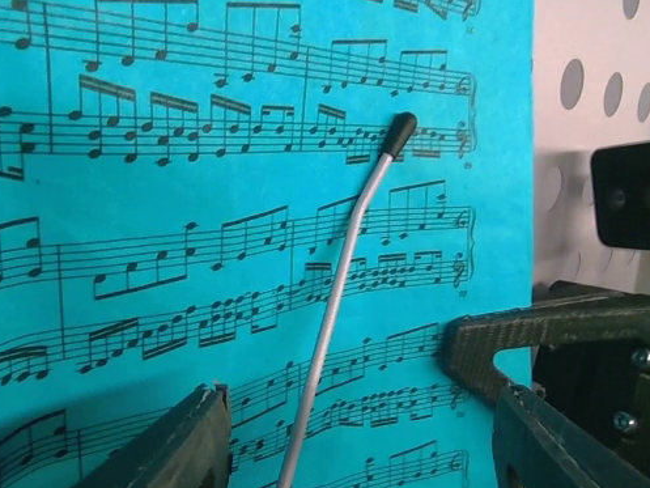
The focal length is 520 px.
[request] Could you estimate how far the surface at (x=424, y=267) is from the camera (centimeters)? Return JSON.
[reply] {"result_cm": 13.7}
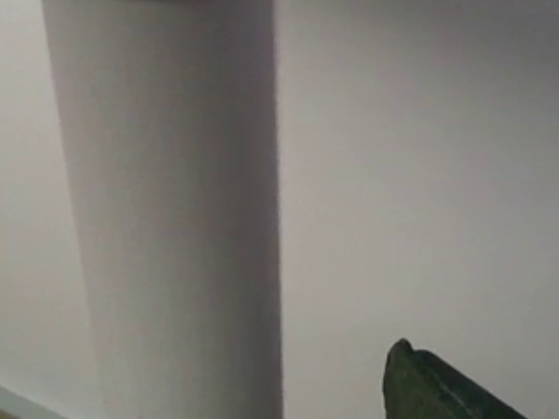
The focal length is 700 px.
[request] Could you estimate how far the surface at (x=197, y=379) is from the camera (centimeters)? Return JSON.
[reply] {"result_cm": 6.6}
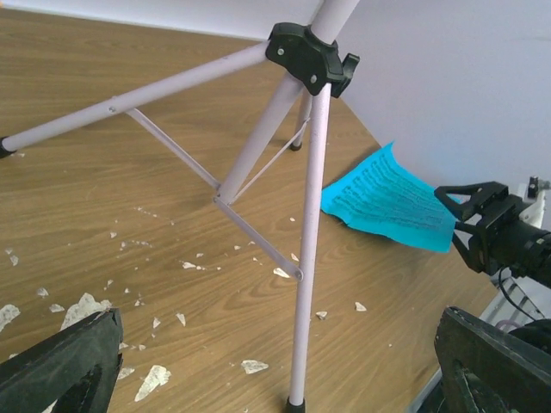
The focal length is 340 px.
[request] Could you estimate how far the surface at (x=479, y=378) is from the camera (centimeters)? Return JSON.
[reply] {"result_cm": 7.6}
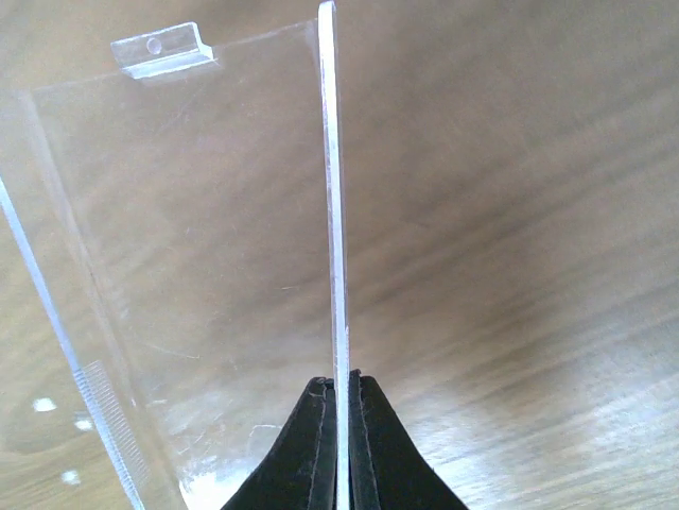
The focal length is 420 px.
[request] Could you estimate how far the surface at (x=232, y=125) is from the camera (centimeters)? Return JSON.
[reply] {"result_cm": 12.6}
